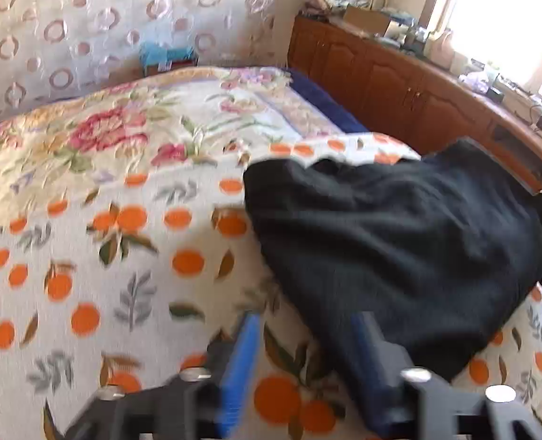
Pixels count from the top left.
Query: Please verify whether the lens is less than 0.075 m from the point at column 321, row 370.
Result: No
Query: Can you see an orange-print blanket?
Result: Yes
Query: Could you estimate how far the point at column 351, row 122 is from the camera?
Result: 0.935 m
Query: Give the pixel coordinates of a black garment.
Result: column 398, row 253
